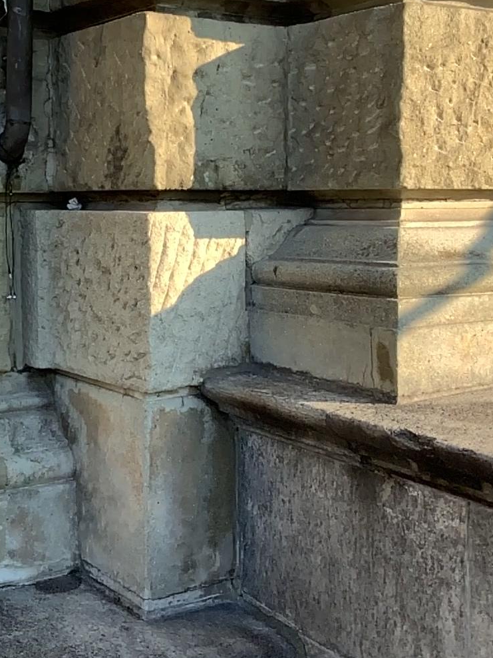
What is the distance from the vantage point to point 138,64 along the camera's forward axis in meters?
2.56

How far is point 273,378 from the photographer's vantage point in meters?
2.67

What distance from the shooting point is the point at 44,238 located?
9.68 ft

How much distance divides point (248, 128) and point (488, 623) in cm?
133

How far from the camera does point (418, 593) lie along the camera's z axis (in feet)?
7.65

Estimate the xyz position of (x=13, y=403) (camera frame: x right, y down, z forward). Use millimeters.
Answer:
(-651, 208, 2970)

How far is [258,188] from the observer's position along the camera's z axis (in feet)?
8.94

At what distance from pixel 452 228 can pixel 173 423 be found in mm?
852

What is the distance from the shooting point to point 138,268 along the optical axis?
8.73ft

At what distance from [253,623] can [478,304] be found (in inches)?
38.3

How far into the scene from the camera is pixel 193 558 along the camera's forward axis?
9.30 ft

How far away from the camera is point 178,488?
2.78m

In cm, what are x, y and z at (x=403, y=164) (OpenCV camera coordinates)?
(37, -39, 249)

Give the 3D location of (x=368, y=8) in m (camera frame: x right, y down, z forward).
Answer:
(0.30, -0.79, 2.57)

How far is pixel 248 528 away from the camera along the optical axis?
281cm
